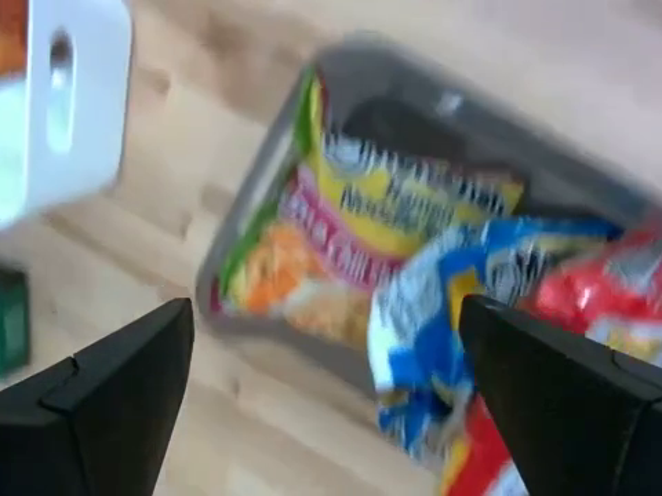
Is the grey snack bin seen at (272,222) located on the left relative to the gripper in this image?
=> Yes
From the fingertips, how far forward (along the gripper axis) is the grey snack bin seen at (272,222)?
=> 7.8 cm
